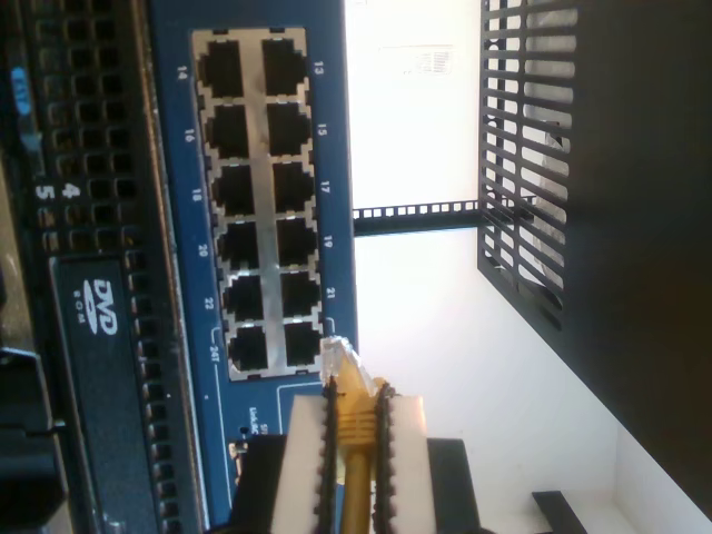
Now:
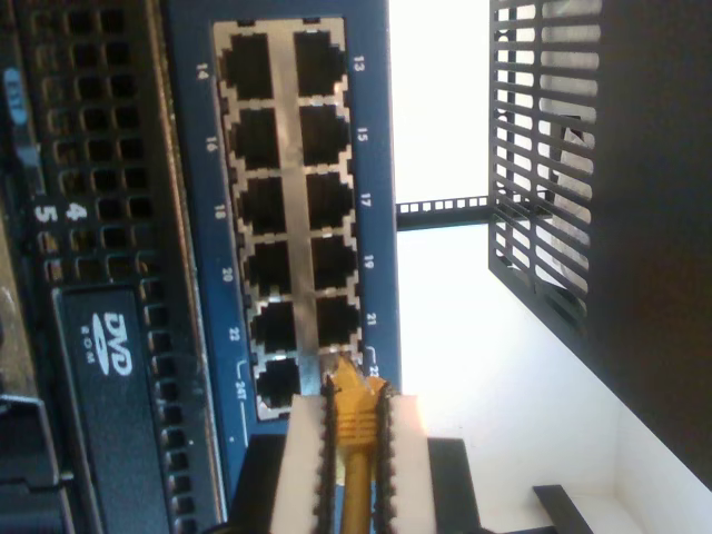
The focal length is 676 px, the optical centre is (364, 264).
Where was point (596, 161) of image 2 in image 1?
[571, 164]
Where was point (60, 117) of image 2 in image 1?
[59, 110]
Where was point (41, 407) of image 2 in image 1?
[38, 361]
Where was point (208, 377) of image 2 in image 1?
[185, 341]
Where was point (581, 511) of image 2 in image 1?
[580, 518]
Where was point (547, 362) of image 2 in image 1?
[548, 368]
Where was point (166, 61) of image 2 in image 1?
[150, 64]
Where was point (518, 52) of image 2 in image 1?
[508, 61]
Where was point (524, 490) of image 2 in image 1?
[523, 495]
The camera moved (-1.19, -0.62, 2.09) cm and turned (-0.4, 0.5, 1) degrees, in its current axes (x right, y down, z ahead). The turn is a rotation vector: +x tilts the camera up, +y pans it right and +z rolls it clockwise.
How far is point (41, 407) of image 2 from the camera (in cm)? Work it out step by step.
In image 1: (38, 361)
Lens distortion: small
Without the rotation = (38, 361) rotated by (0.4, -0.5, -1) degrees = (33, 362)
Disparity in y = 362 - 407 = -45 px
Pixels from centre = 362 - 264 = 98 px
Depth = (focal length * move down - pixels from centre * move ahead) / disparity = (676 * (-0.62) - 98 * 2.09) / (-45) = (-419.12 - 204.82) / (-45) = -623.94 / (-45) = 13.9 cm
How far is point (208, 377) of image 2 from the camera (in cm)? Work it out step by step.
In image 1: (185, 341)
Lens distortion: small
Without the rotation = (185, 341) rotated by (0.4, -0.5, -1) degrees = (180, 340)
Disparity in y = 340 - 377 = -37 px
Pixels from centre = 340 - 264 = 76 px
Depth = (focal length * move down - pixels from centre * move ahead) / disparity = (676 * (-0.62) - 76 * 2.09) / (-37) = (-419.12 - 158.84) / (-37) = -577.96 / (-37) = 15.6 cm
